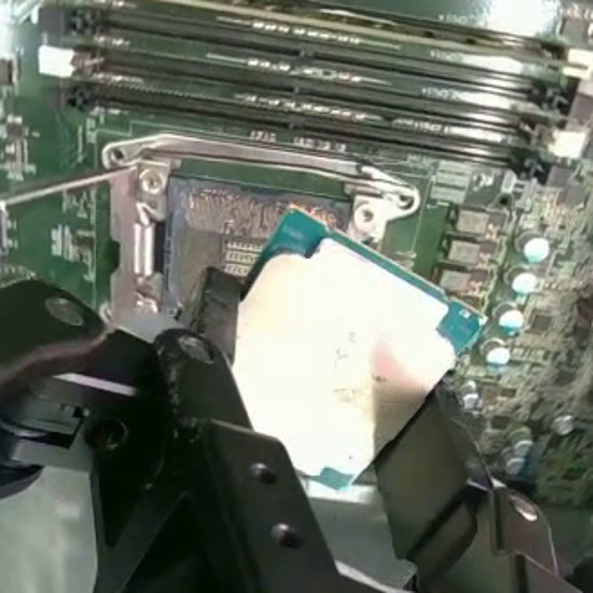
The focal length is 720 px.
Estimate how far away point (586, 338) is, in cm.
26.3
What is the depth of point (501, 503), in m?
0.120
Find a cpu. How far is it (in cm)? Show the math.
Position in the image: (335, 376)
Edge pixels: (241, 300), (415, 410)
Size in the image = √((415 − 241)² + (410 − 300)²) = 206 px
True size ≈ 4.3 cm
Depth = focal length × true size ÷ size in the image = 720 × 4.3 ÷ 206 = 15.0 cm
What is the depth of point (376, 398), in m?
0.149
